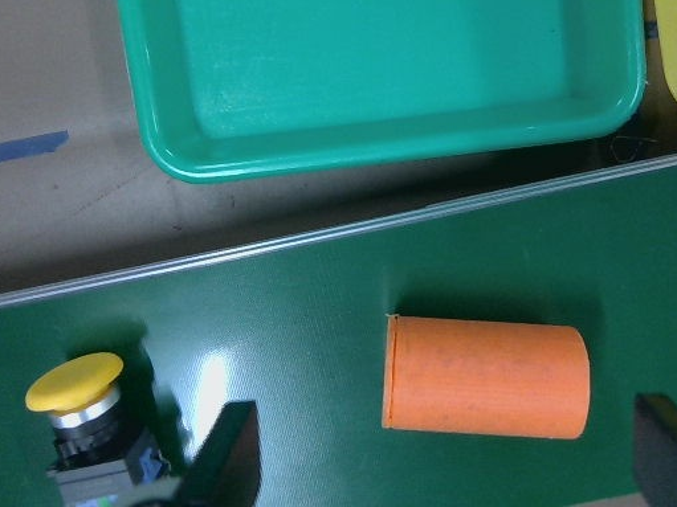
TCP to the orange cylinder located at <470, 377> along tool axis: 3.5 in.
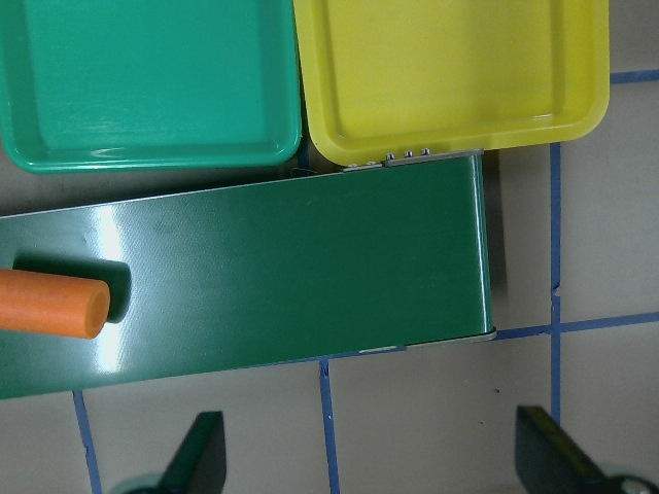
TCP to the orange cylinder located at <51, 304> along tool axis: 7.7 in.
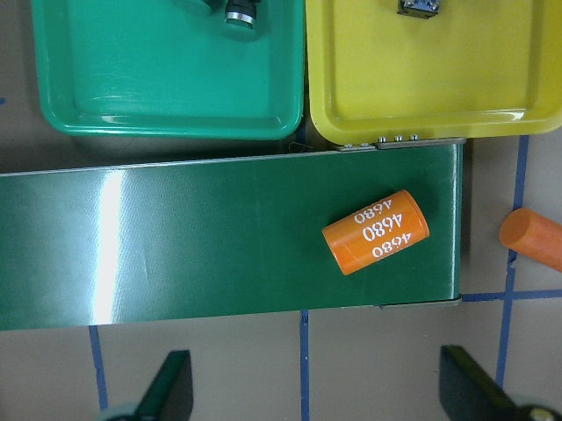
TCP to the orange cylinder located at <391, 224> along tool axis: 7.6 in.
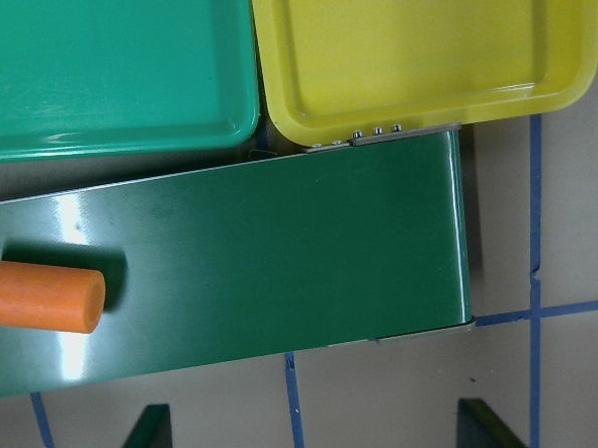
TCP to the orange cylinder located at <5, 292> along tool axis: 6.6 in.
